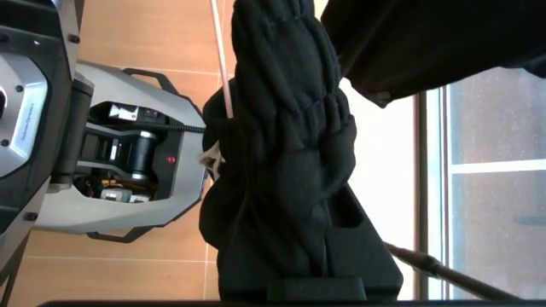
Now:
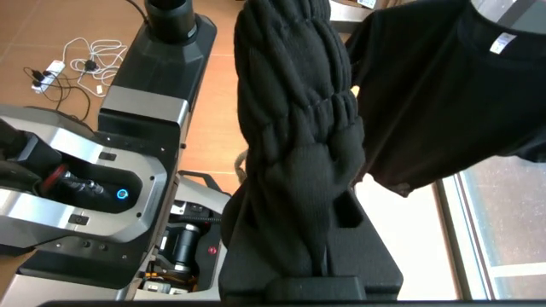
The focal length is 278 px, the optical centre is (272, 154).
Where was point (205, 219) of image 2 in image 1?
[161, 126]
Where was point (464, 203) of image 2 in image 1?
[443, 113]
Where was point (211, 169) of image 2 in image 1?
[169, 66]
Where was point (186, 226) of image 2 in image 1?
[141, 133]
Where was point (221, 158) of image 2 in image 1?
[182, 53]
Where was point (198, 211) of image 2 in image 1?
[153, 117]
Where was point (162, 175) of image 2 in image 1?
[38, 83]
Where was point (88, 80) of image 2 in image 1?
out of view
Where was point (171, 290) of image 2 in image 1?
[132, 197]
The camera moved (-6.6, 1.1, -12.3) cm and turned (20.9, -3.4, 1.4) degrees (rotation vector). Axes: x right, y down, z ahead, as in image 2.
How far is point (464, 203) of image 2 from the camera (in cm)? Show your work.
In image 1: (443, 113)
Lens distortion: small
Corrected for the turn = (443, 113) rotated by (-20.9, 3.4, -1.4) degrees = (469, 211)
Disparity in y = 211 - 203 = 8 px, too small to triangulate
Estimated depth ≈ 134.2 cm
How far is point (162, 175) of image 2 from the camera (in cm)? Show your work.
In image 1: (38, 83)
Lens distortion: small
Corrected for the turn = (38, 83) rotated by (-20.9, 3.4, -1.4) degrees = (69, 192)
Disparity in x = 69 - 162 = -93 px
Pixels from centre = 69 - 272 = -203 px
Depth = (focal length × move right - pixels from centre × move ahead) / disparity = (278 × (-6.6) - (-203) × (-12.3)) / (-93) = (-1834.8 - 2496.9) / (-93) = -4331.7 / (-93) = 46.6 cm
